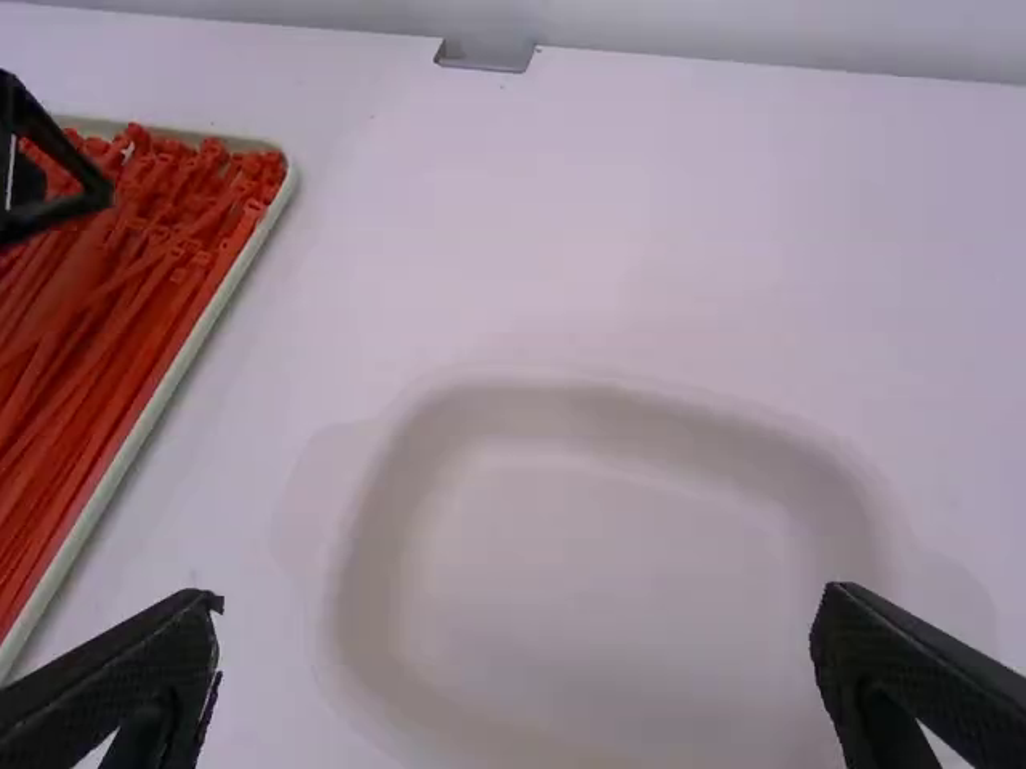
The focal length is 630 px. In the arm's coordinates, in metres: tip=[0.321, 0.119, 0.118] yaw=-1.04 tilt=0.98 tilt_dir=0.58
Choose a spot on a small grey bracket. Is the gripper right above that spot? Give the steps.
Small grey bracket: at (460, 55)
Going straight down, the gripper lands at: (557, 699)
Gap right in the image ≈ -0.051 m
Gap up in the image ≈ 0.400 m
Image right, in the arm's axes = (cos(yaw), sin(yaw)) = (cos(-1.04), sin(-1.04)) = (0.506, -0.862)
Image up, in the arm's axes = (-sin(yaw), cos(yaw)) = (0.862, 0.506)
Move = gap right × image right + gap up × image up = -0.051 × (0.506, -0.862) + 0.400 × (0.862, 0.506) = (0.319, 0.246) m
Target = tip + move = (0.321, 0.119) + (0.319, 0.246) = (0.640, 0.365) m
Length of the move = √(0.319² + 0.246²) = 0.403 m
Lined up (within 0.02 m)? 0.403 ≥ 0.02, so no
